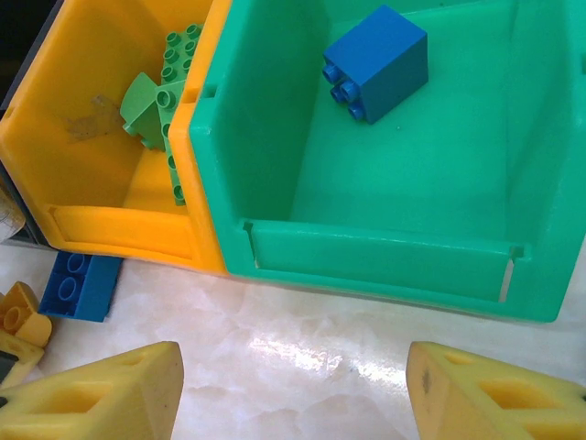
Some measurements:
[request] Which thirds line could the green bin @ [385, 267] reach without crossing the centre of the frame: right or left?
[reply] right
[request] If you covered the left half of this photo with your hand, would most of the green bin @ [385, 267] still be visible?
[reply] yes
